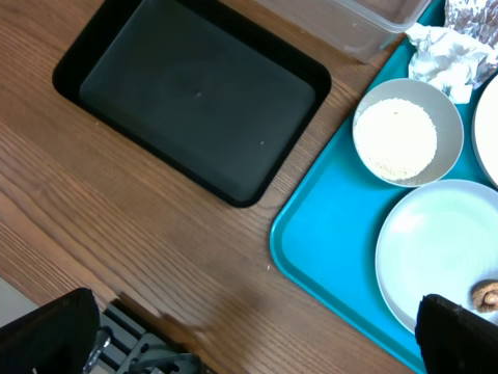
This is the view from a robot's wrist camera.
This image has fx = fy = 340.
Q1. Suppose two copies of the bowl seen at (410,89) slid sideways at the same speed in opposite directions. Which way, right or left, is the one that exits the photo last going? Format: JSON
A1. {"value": "left"}

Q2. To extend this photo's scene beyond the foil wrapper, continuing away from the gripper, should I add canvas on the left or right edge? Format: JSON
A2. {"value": "right"}

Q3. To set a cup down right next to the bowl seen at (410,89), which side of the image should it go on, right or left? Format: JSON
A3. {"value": "right"}

